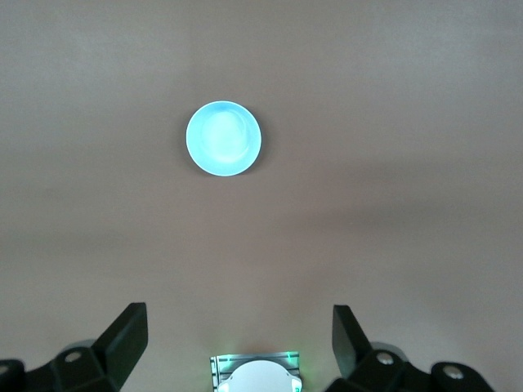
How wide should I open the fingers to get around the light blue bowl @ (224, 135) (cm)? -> Close to 12.2 centimeters.
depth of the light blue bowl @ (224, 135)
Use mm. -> The camera is 544 millimeters from the light blue bowl @ (224, 135).
